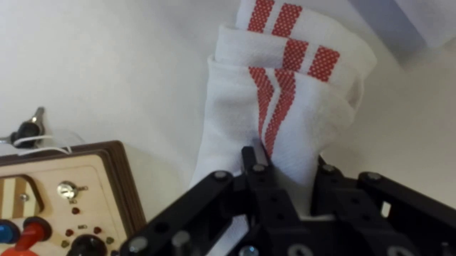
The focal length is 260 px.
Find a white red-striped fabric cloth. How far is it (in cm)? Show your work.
Pixel: (292, 64)
Edge pixels: (208, 81), (340, 131)
Size in pixels = √((340 − 208)² + (131 − 81)²) = 141 px
Real size ≈ 8.2 cm
Depth = focal length × real size ÷ size in pixels = 260 × 8.2 ÷ 141 = 15.1 cm
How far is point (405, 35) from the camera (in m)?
0.16
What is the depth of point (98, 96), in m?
0.20
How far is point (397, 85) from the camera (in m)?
0.17
